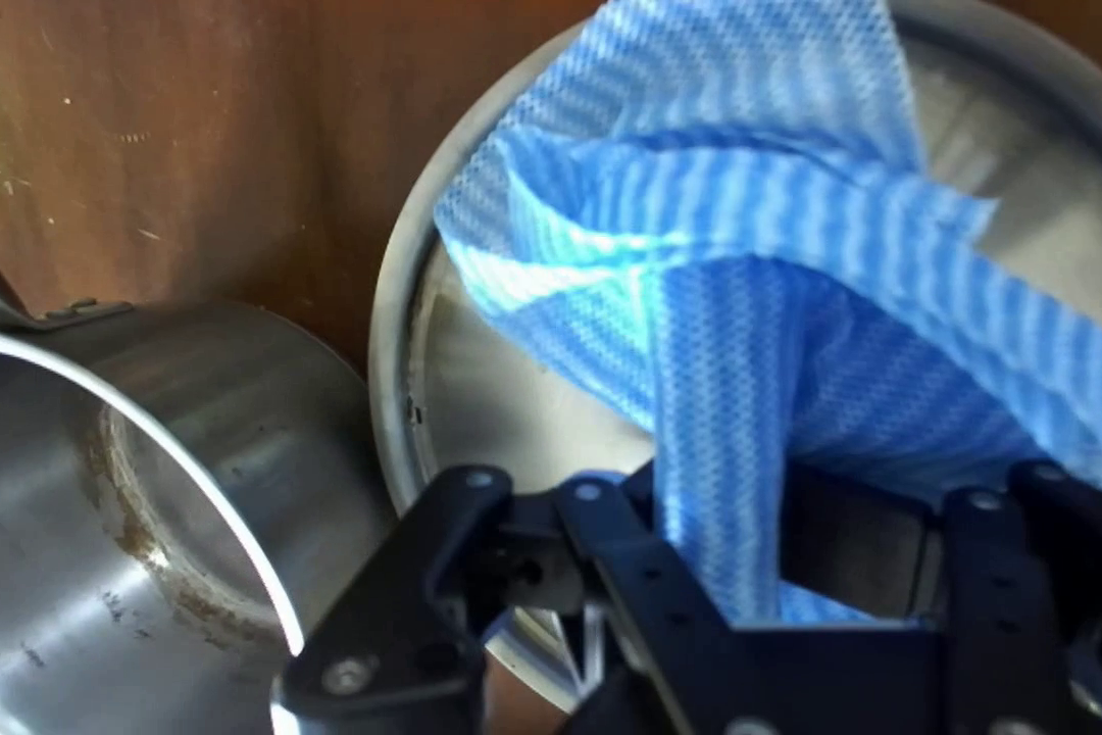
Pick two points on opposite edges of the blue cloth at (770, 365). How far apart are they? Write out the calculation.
True size ≈ 6.9 cm
Edges: (656, 460), (972, 199)
Size in the image = √((972 - 656)² + (460 - 199)²) = 410 px
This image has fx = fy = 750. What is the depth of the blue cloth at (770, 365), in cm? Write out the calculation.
Depth = focal length · true size / size in the image = 750 · 6.9 / 410 = 12.6 cm
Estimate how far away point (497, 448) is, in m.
0.217
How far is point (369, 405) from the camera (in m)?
0.234
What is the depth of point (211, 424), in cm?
17.9
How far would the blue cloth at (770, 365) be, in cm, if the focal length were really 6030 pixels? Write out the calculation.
Depth = focal length · true size / size in the image = 6030 · 6.9 / 410 = 101.5 cm
